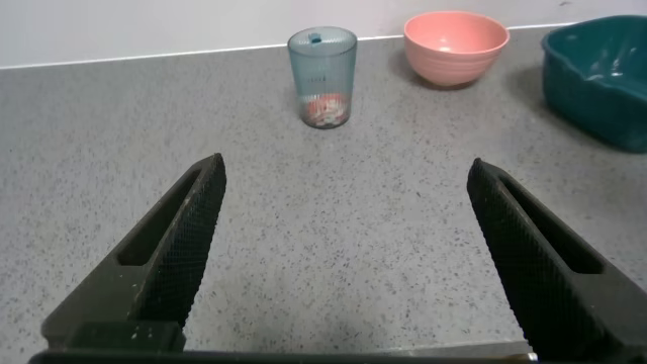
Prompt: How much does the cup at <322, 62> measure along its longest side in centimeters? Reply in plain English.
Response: Estimated 13.2 centimetres.

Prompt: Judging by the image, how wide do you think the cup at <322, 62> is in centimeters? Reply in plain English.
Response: Just about 7.5 centimetres.

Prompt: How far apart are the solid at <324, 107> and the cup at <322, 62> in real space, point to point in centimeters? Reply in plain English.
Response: 6.5 centimetres

